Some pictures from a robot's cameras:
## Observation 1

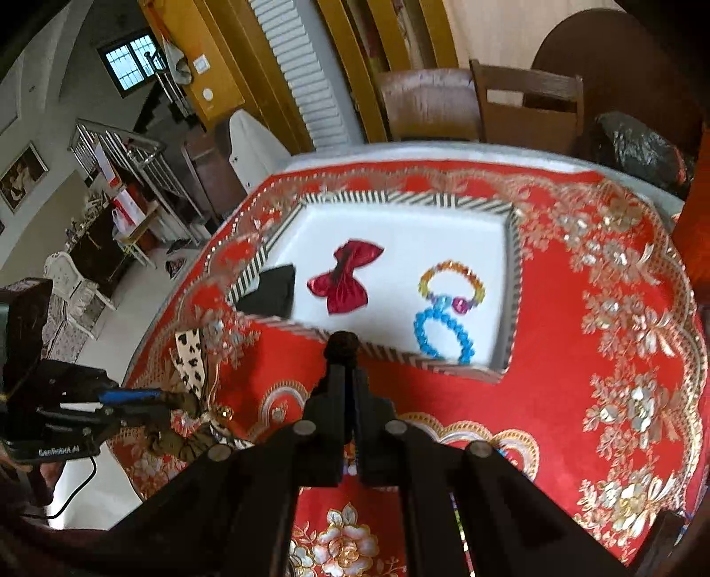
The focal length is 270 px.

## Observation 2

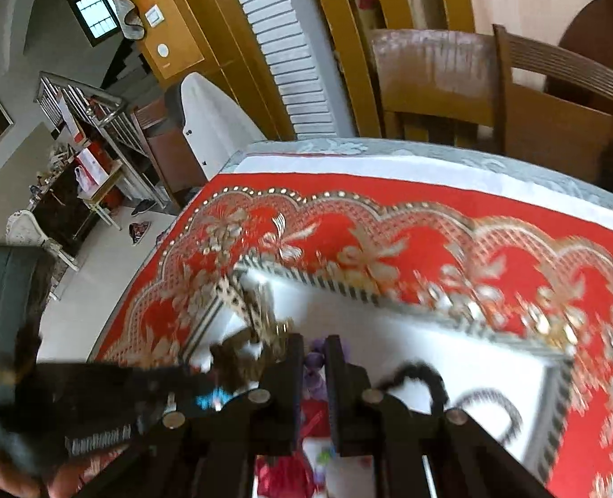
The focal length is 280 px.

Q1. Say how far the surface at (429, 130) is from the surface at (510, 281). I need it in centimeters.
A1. 72.7cm

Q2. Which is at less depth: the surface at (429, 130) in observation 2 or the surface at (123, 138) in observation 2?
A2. The surface at (429, 130) in observation 2

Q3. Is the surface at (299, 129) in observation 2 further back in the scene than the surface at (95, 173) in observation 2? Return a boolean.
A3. False

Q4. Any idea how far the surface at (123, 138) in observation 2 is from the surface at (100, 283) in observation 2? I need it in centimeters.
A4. 123.5cm

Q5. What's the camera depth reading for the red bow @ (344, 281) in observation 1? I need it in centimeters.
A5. 31.8cm

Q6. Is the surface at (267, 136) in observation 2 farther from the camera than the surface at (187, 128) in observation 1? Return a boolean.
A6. False

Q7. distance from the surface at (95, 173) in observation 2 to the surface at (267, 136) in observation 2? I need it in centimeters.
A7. 186.0cm

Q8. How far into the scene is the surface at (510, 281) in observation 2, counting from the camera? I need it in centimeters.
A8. 21.2cm

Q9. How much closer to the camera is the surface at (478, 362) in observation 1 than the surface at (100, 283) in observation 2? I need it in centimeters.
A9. 162.2cm

